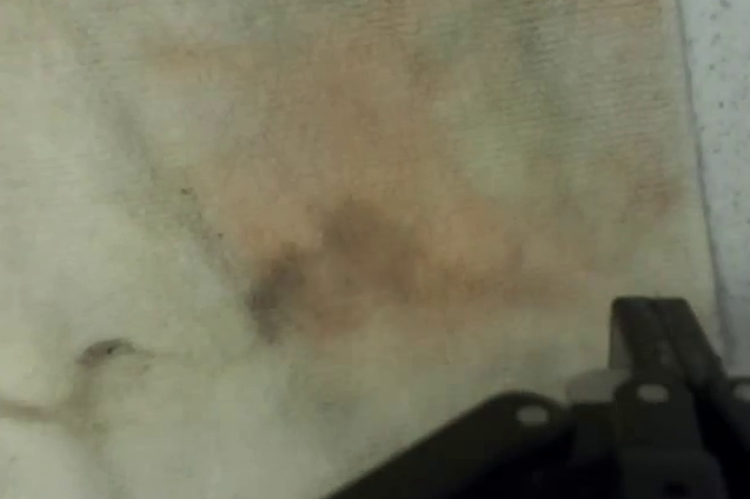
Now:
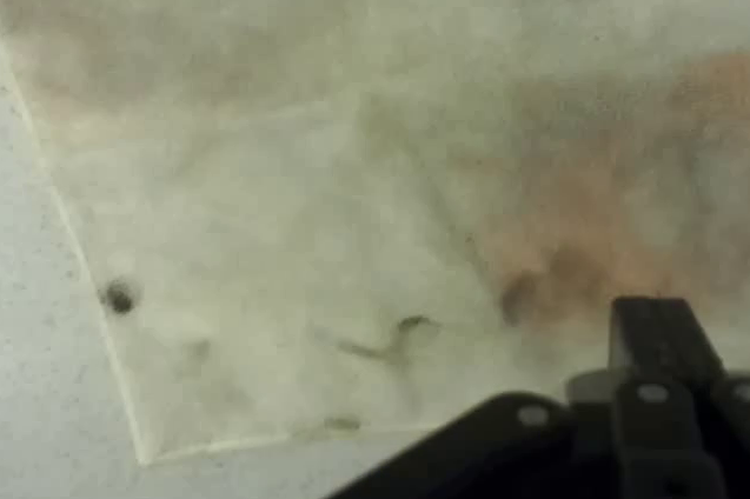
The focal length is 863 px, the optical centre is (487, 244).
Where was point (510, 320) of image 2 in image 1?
[267, 336]
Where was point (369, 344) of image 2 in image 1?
[31, 397]
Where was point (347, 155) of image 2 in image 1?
out of view
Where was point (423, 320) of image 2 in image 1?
[121, 346]
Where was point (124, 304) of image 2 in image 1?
out of view
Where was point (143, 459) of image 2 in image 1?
out of view
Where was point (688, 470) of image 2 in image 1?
on the gripper
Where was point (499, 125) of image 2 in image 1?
out of view
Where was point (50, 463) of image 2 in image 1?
out of view
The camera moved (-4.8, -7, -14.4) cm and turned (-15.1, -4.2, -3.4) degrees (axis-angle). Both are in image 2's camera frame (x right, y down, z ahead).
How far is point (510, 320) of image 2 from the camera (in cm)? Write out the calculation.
Same point in image 1: (267, 336)
Lens distortion: small
Corrected for the turn = (267, 336) rotated by (15.1, 4.2, 3.4) degrees = (334, 96)
Parallax in y = 96 - 320 = -224 px
Pixels from centre = 96 - 244 = -148 px
Depth = (focal length * move down - pixels from centre * move ahead) / parallax = (863 * (-7) - (-148) * (-14.4)) / (-224) = (-6041 - 2131.2) / (-224) = -8172.2 / (-224) = 36.5 cm
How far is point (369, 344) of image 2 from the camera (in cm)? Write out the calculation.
Same point in image 1: (31, 397)
Lens distortion: small
Corrected for the turn = (31, 397) rotated by (15.1, 4.2, 3.4) degrees = (111, 142)
Parallax in x = 111 - 369 = -258 px
Pixels from centre = 111 - 487 = -376 px
Depth = (focal length * move right - pixels from centre * move ahead) / parallax = (863 * (-4.8) - (-376) * (-14.4)) / (-258) = (-4142.4 - 5414.4) / (-258) = -9556.8 / (-258) = 37.0 cm
